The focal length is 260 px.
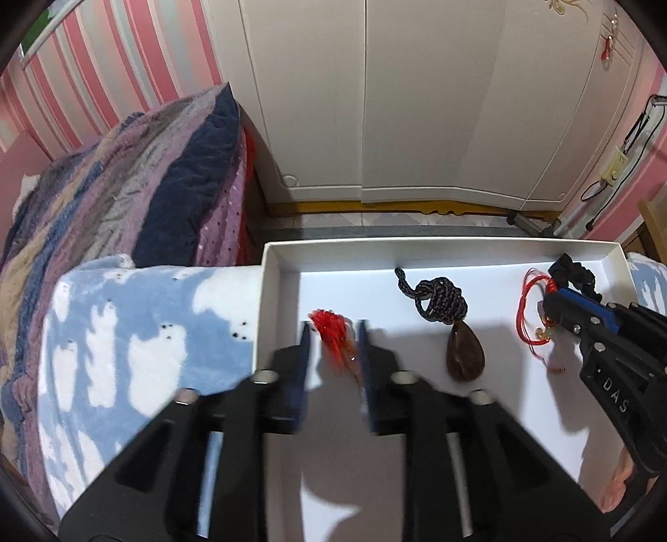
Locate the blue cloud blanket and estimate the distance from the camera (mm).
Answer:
[138,334], 143 mm

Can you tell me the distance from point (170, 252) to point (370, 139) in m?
0.69

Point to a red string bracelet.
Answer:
(526, 309)

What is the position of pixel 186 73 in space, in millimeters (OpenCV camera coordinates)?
(-785, -1027, 914)

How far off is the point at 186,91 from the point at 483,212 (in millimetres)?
1709

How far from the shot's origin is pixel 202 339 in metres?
0.14

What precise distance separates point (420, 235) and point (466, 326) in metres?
1.00

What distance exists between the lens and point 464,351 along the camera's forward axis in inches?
5.03

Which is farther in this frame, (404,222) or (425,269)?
(404,222)

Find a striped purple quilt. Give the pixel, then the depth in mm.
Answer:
(125,184), 561 mm

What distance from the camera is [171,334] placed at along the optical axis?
144 mm

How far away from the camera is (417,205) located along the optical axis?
107.3cm

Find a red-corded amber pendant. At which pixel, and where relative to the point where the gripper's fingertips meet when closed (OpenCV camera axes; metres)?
[336, 340], offset (0.002, 0.006, 0.006)

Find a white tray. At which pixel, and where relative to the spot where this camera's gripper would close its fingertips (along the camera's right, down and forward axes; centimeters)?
[280,254], offset (-2.9, -4.1, 1.3)

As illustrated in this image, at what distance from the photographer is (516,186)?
0.89m

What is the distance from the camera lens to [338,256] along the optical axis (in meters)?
0.15

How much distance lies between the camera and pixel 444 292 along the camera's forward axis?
13.1 cm

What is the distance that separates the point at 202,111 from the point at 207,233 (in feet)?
1.75

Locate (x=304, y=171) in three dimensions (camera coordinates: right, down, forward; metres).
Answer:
(-0.106, -0.349, 0.908)

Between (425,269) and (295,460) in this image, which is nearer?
(295,460)

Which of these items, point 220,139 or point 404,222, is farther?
point 404,222

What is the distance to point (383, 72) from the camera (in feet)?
1.85

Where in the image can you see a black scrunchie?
[577,269]
